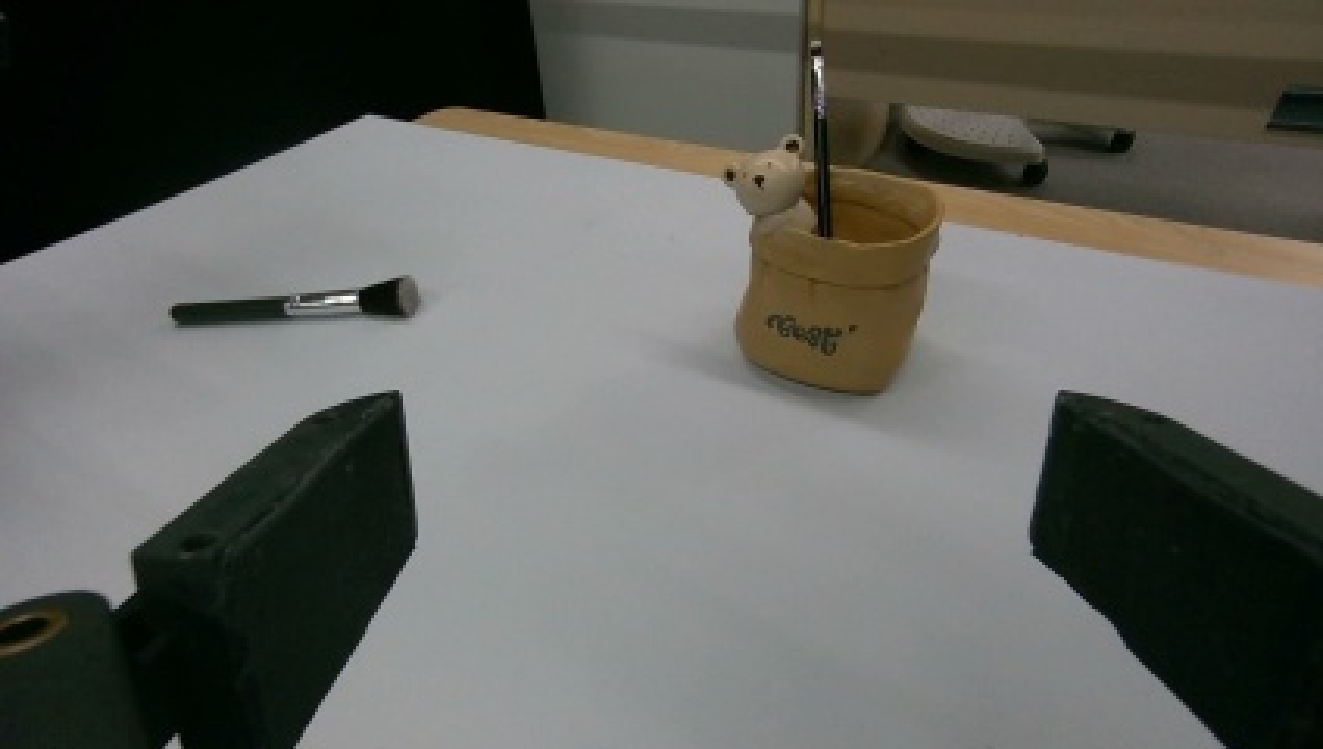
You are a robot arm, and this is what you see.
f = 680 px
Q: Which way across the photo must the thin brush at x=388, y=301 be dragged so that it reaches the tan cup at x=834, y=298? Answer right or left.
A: right
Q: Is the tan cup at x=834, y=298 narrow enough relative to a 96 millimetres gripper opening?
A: yes
